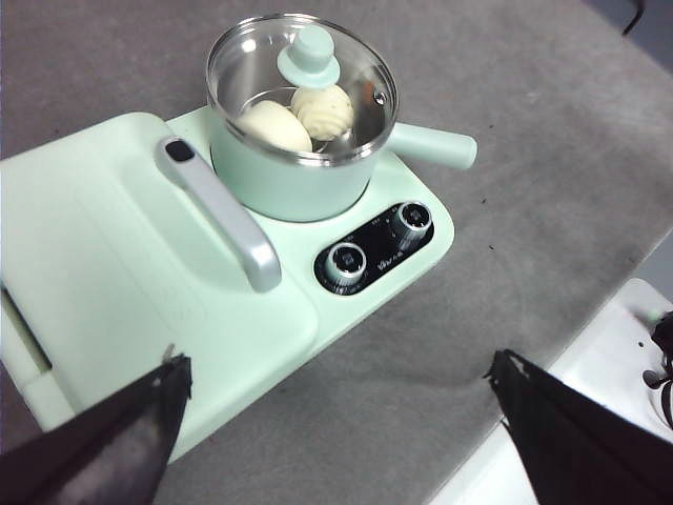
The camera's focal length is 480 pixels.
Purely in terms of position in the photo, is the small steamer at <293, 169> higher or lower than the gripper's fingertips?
higher
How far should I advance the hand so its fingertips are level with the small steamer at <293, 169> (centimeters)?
25.1
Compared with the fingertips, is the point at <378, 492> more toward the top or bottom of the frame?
bottom
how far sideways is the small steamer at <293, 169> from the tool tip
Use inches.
left: 1.5
